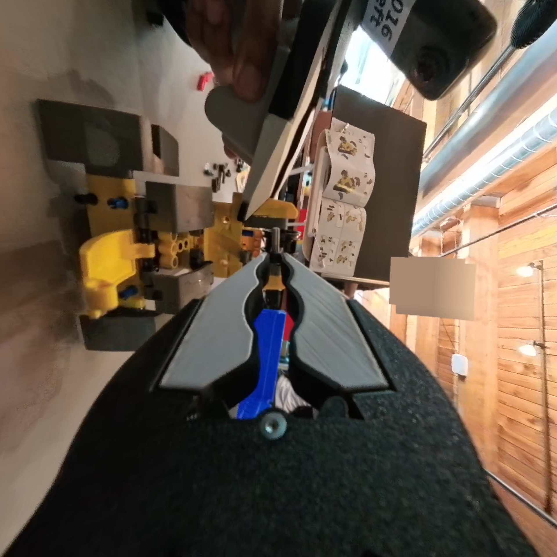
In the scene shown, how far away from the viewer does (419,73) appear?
0.525 feet

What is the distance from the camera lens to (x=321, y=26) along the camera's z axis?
11.6 cm

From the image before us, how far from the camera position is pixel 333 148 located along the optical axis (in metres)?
0.548

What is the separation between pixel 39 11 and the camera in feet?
0.321

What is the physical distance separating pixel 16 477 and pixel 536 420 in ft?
12.718

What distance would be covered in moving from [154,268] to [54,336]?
0.061 meters

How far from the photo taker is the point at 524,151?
2.148 meters

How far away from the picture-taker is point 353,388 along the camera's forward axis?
6.4 centimetres

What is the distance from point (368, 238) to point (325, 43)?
519 millimetres

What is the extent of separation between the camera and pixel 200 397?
0.203 ft

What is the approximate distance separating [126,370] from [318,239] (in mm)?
531

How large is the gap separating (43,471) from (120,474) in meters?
0.146

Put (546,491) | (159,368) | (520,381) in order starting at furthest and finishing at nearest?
1. (520,381)
2. (546,491)
3. (159,368)

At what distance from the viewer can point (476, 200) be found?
3.353 metres

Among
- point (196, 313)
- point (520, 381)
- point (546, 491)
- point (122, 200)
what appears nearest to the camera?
point (196, 313)

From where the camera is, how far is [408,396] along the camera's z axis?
0.062m

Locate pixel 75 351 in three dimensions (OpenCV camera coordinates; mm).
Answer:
(-119, 43, 137)

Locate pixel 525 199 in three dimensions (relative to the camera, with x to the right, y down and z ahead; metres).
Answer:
(3.094, -0.995, 2.930)

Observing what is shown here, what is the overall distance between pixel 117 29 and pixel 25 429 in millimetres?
221

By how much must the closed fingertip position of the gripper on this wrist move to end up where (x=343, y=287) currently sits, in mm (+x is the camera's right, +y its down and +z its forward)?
(262, 49, 789)

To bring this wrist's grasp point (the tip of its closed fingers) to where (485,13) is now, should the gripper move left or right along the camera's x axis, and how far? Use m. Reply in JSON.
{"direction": "right", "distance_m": 0.114}

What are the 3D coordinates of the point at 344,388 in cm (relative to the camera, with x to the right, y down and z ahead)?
(1.8, 3.0, 6.4)

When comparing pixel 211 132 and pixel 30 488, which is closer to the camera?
pixel 30 488

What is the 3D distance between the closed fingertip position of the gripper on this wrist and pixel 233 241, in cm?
3.8

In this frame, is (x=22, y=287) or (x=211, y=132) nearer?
(x=22, y=287)

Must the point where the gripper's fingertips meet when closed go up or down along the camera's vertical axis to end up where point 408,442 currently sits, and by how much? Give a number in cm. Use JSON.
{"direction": "down", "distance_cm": 5.2}

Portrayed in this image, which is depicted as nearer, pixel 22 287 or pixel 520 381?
pixel 22 287
